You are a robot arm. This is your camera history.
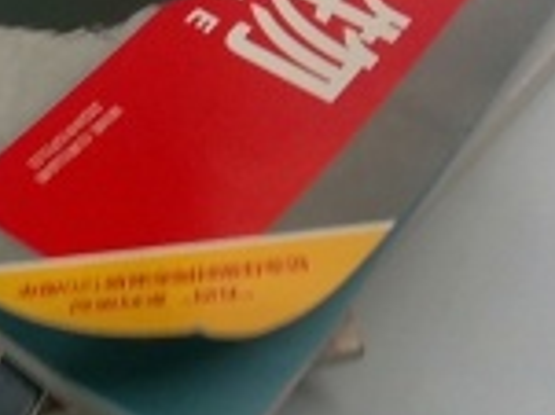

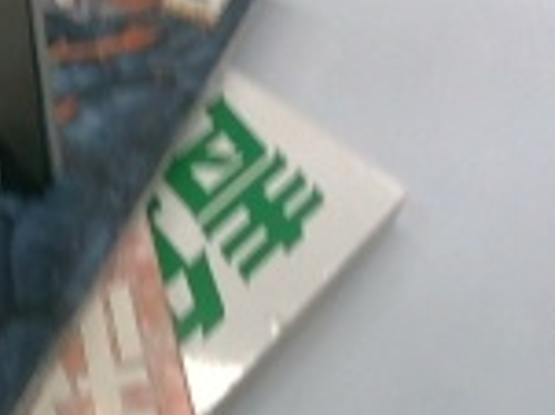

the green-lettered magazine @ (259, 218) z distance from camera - 24 cm.
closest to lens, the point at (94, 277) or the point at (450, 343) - The point at (94, 277).
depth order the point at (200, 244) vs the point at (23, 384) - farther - The point at (200, 244).
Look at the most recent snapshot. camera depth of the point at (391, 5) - 33 cm.
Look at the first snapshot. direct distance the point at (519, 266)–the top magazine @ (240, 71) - 7 cm.
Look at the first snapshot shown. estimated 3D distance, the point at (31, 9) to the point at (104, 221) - 5 cm.
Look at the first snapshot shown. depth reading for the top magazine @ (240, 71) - 15 cm.
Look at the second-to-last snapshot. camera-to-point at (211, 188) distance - 14 cm.
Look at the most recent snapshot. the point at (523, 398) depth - 24 cm.
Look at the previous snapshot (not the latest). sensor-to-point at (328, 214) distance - 14 cm.
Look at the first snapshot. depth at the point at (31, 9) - 16 cm.
